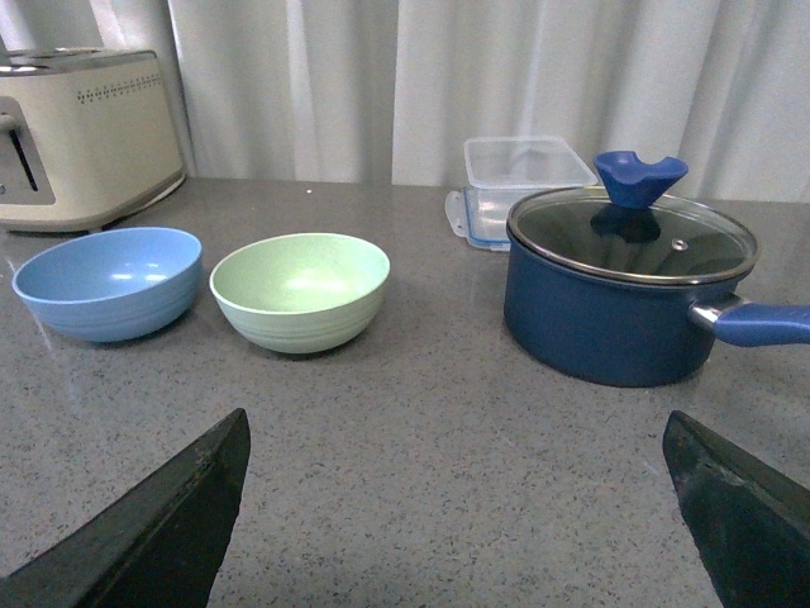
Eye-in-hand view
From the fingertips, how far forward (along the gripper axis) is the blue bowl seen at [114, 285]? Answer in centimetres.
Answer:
30.9 cm
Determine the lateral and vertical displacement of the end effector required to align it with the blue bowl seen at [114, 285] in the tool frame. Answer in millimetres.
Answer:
Left by 261 mm; down by 129 mm
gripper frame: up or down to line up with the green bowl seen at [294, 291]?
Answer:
Down
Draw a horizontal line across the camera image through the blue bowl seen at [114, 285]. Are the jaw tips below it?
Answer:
Yes
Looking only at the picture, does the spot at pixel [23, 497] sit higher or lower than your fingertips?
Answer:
Lower
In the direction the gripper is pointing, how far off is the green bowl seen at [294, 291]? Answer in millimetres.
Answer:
298 mm
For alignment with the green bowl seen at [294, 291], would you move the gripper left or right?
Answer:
Left
